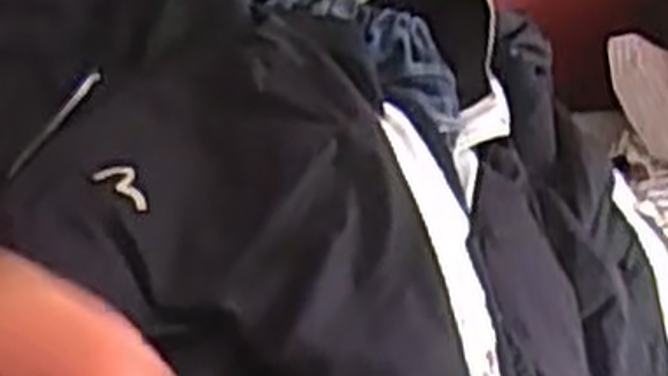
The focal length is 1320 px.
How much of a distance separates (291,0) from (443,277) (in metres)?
0.421

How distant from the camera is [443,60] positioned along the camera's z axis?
1.361m

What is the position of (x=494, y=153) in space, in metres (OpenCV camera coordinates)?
(0.159, -0.035, 1.310)

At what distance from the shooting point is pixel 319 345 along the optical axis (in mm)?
1027

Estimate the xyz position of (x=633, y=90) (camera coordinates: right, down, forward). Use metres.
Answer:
(0.375, -0.122, 1.631)

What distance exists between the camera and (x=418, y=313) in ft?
3.488

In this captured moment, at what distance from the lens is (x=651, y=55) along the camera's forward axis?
1.606 m

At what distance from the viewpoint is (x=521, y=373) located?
1192mm

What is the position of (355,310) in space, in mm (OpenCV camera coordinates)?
(18, 96, 1046)

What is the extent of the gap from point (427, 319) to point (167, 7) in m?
0.459

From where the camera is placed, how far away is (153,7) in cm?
134.4

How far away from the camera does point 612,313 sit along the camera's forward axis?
4.202ft

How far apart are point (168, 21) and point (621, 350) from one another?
553mm

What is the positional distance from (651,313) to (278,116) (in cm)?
43.5

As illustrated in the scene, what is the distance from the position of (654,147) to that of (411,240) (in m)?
0.597

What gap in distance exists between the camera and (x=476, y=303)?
1.112 metres

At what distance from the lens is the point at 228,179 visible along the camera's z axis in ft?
3.885
